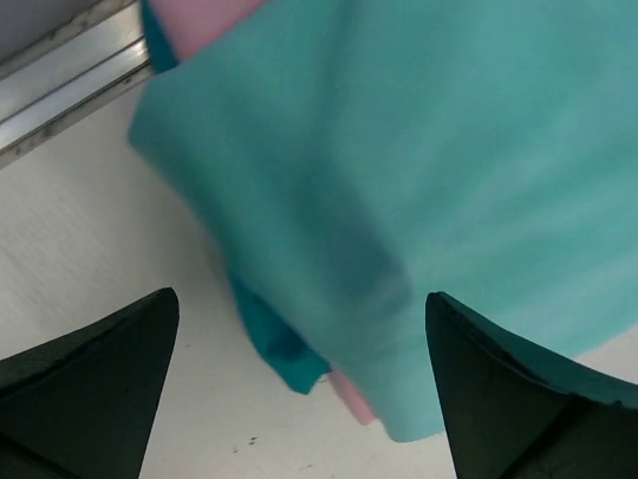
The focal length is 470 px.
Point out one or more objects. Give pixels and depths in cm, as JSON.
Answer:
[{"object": "metal rail", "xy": [38, 86], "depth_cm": 19.5}, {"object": "turquoise t-shirt", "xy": [275, 351], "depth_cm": 22.5}, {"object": "mint-teal t-shirt", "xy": [462, 144], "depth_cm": 18.5}, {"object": "pink t-shirt", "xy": [213, 10], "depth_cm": 15.8}]

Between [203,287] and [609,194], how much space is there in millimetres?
196

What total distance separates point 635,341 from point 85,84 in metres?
0.395

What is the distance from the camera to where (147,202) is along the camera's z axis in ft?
0.712

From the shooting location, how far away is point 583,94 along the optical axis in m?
0.191

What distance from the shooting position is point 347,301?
19.5 cm

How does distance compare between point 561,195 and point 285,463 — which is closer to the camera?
point 561,195

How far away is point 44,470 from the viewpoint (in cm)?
7.7

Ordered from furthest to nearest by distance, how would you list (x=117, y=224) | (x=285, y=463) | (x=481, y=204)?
(x=285, y=463) > (x=117, y=224) > (x=481, y=204)

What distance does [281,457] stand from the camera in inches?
10.70

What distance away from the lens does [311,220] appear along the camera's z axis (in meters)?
0.180

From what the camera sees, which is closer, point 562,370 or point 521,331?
point 562,370

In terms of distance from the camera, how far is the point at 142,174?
21.4 cm

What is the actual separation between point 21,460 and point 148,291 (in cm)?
16.0

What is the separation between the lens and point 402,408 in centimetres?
22.5

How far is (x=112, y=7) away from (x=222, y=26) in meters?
0.071

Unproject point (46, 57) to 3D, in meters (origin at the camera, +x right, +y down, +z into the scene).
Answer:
(-0.114, -0.076, 0.193)

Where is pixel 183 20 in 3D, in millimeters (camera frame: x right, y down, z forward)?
(-47, -75, 160)
